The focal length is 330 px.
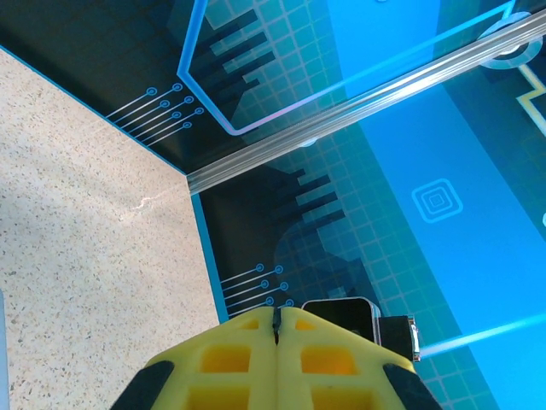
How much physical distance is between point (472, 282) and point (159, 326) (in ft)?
1.73

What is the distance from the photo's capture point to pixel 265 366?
62mm

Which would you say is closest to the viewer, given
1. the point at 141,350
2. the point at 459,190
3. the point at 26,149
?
the point at 26,149

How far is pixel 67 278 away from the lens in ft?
1.18

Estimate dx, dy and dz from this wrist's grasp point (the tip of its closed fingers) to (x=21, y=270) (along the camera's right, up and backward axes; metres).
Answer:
(-0.241, -0.028, -0.220)

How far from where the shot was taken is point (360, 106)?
728mm

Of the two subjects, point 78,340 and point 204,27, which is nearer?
point 78,340

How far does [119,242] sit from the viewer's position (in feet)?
1.51

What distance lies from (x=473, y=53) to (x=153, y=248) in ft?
2.41

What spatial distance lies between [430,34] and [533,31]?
22.0 centimetres

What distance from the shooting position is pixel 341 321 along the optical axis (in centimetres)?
18.5

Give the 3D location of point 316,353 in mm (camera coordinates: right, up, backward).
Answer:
(9, -31, -70)

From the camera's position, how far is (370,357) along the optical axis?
6.4cm

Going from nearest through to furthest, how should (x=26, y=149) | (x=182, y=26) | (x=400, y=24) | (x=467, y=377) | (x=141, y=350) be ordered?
(x=26, y=149) → (x=141, y=350) → (x=182, y=26) → (x=467, y=377) → (x=400, y=24)

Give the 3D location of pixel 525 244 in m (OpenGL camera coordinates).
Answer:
(0.440, -0.070, -0.571)

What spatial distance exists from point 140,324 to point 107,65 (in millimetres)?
376

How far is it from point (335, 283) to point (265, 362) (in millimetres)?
624

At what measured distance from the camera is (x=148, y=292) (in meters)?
0.48

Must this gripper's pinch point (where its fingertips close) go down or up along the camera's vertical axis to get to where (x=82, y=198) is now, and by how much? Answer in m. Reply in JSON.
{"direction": "up", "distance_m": 0.042}

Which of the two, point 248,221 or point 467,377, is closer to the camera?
point 467,377

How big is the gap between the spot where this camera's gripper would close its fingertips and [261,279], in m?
0.63

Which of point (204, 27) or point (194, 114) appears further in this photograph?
point (194, 114)

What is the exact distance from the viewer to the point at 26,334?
11.62 inches

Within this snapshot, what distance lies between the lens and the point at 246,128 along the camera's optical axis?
726mm

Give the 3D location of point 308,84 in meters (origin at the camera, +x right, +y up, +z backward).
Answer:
(0.071, 0.239, -0.663)

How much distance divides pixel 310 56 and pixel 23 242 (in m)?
0.52

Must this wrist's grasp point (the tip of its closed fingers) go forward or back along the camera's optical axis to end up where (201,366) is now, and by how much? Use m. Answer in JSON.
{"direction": "back", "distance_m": 0.026}
